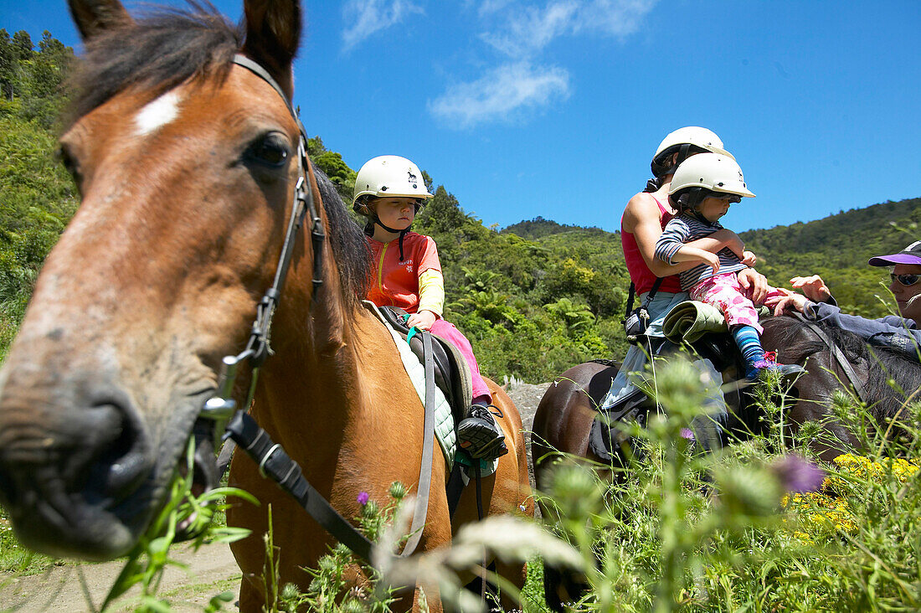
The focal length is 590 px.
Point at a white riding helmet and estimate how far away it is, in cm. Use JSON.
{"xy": [710, 175], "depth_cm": 188.8}
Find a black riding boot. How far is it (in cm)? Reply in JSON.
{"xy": [481, 435], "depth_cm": 164.4}
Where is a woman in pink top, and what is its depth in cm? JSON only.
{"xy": [650, 267], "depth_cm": 196.3}
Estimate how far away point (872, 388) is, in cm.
169.5
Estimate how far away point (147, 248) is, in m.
0.851
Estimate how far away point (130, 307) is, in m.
0.805
